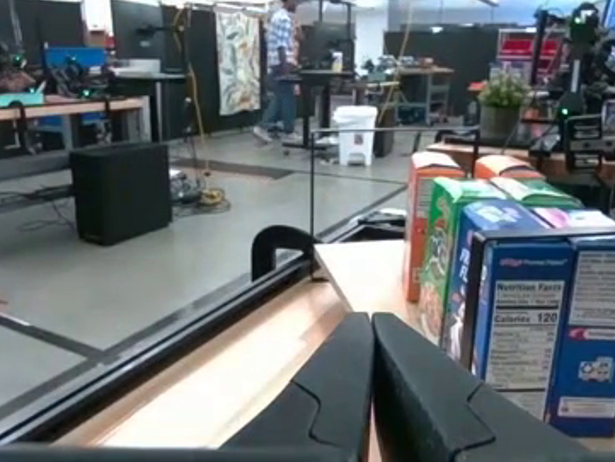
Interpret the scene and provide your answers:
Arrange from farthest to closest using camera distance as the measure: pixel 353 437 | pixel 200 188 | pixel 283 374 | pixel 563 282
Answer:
pixel 200 188 → pixel 283 374 → pixel 563 282 → pixel 353 437

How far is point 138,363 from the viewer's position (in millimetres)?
458

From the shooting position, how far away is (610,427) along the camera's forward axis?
30.7 centimetres

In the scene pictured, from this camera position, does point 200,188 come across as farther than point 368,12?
No

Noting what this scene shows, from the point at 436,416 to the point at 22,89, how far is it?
4000 millimetres

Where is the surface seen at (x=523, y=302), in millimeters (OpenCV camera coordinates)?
(114, 38, 286)

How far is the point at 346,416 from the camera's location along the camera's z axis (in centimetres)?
6.4

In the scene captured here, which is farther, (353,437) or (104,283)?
(104,283)

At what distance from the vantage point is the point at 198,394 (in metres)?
0.44

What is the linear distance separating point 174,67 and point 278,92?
48.07 inches

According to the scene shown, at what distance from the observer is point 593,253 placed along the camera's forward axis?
278 mm

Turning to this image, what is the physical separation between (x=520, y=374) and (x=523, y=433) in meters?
0.26

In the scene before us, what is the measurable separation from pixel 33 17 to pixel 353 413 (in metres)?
4.50

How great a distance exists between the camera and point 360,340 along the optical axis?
0.09 m

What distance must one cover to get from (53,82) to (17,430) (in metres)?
3.85

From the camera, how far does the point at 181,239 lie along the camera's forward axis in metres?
3.70

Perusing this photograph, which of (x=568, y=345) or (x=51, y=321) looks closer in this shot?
(x=568, y=345)

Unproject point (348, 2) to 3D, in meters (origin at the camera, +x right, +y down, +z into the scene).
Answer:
(0.388, -2.144, 5.209)

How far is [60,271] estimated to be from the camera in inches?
122.97

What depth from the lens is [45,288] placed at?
287.6cm

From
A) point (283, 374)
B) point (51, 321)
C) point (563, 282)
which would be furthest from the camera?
point (51, 321)

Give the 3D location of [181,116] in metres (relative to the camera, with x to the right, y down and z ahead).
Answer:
(-1.223, -1.109, 5.437)

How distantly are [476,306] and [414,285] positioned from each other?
19.7cm
